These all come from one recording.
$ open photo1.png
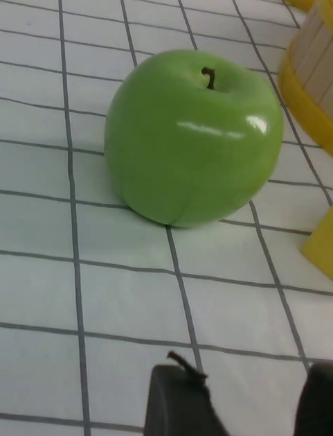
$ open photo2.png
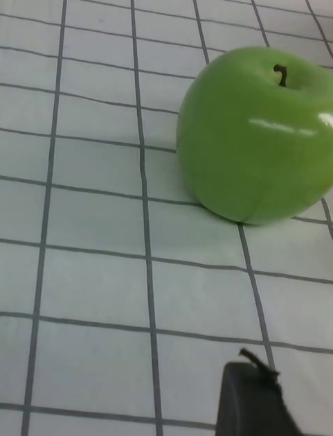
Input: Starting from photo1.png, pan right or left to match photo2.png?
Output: left
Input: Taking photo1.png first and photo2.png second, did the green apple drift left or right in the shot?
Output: right
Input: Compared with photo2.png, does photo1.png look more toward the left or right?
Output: right
